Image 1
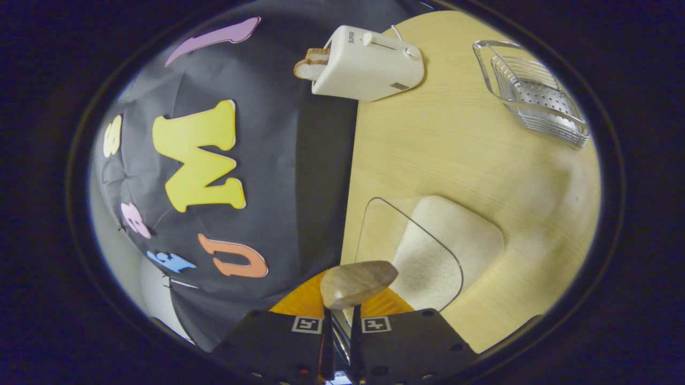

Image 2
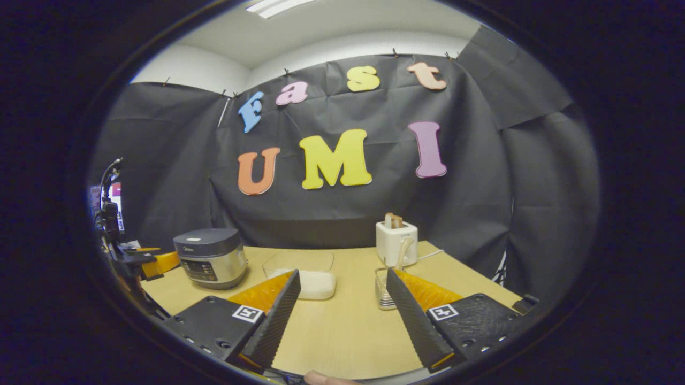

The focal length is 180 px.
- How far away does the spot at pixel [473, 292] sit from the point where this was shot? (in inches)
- The spot at pixel [473, 292] lies at roughly 12 in from the camera.
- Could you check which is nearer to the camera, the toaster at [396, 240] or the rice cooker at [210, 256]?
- The toaster at [396, 240] and the rice cooker at [210, 256] differ in depth, and the closer of them is the rice cooker.
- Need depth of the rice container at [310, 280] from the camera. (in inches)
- The camera is separated from the rice container at [310, 280] by 17 in.
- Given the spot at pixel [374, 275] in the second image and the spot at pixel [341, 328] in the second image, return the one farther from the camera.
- Ranking the spot at pixel [374, 275] in the second image and the spot at pixel [341, 328] in the second image by depth, the farther comes out as the spot at pixel [374, 275] in the second image.
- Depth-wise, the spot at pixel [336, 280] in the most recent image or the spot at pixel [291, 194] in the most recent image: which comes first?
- From the camera's viewpoint, the closer of the spot at pixel [336, 280] in the most recent image and the spot at pixel [291, 194] in the most recent image is the spot at pixel [336, 280] in the most recent image.
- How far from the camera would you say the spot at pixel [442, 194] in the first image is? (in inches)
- The camera depth at the spot at pixel [442, 194] in the first image is 10 in.
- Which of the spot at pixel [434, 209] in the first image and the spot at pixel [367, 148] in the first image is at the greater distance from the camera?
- Seen from the camera, of the spot at pixel [434, 209] in the first image and the spot at pixel [367, 148] in the first image the further one is the spot at pixel [367, 148] in the first image.
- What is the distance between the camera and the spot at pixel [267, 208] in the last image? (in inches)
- The spot at pixel [267, 208] in the last image sits 37 in from the camera.
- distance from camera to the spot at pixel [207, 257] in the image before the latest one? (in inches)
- The photo places the spot at pixel [207, 257] in the image before the latest one at a depth of 23 in.
